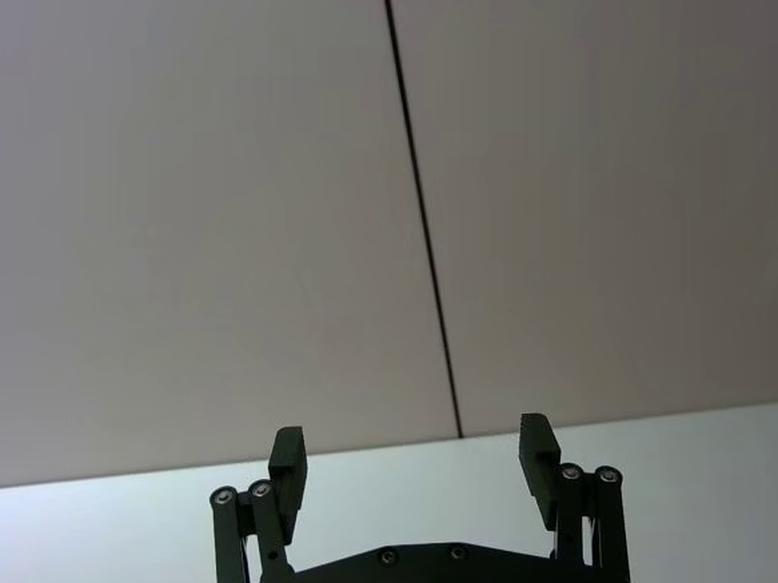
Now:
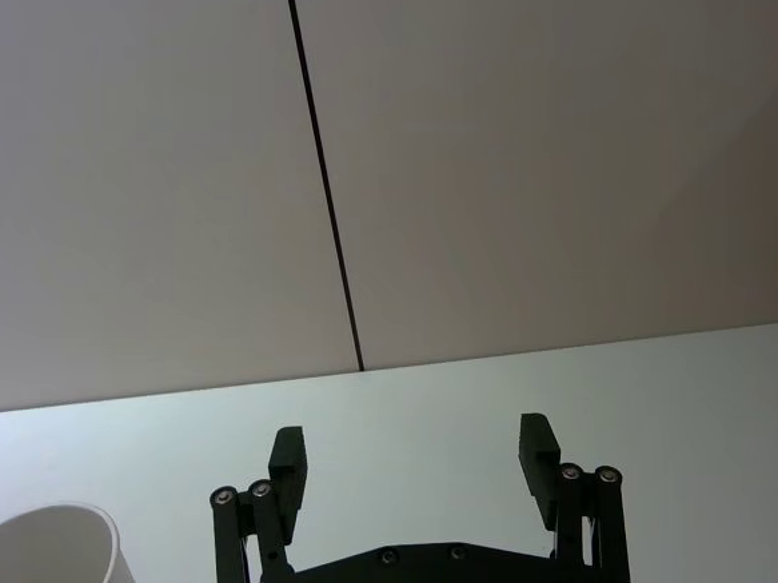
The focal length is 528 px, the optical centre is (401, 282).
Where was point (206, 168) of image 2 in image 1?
[342, 264]
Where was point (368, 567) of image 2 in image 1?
on the gripper
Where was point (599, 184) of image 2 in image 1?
[772, 268]
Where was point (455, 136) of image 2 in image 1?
[606, 224]
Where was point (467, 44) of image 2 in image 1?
[623, 129]
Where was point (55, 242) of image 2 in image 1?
[191, 337]
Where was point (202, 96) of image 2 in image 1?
[342, 194]
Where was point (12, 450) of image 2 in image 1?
[141, 544]
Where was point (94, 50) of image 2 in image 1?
[242, 156]
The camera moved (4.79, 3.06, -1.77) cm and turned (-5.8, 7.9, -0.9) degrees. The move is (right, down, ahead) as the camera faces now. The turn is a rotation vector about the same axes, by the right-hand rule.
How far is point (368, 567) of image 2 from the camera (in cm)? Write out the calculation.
Same point in image 1: it moves with the camera, so can't triangulate
Estimated depth ≈ 11.0 cm
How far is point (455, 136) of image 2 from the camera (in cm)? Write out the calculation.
Same point in image 1: (606, 224)
Lens distortion: small
With the camera's turn undone = (606, 224) rotated by (5.8, -7.9, 0.9) degrees = (530, 175)
Parallax in x = 530 - 455 = 75 px
Pixels from centre = 530 - 401 = 129 px
Depth = (focal length × move right - pixels from centre × move ahead) / parallax = (528 × 4.79 - 129 × (-1.77)) / 75 = (2529.12 - (-228.33)) / 75 = 2757.45 / 75 = 36.8 cm
